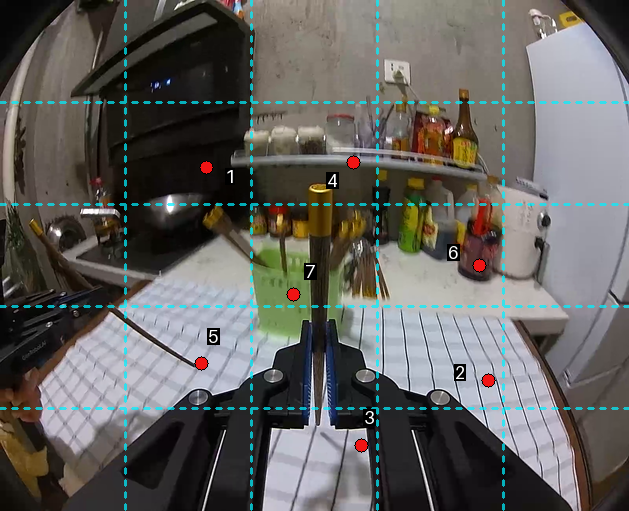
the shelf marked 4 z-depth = 649 mm
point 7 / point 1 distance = 754 mm
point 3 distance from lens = 228 mm
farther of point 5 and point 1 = Point 1
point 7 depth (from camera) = 365 mm
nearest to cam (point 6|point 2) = Point 2
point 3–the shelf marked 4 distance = 670 mm
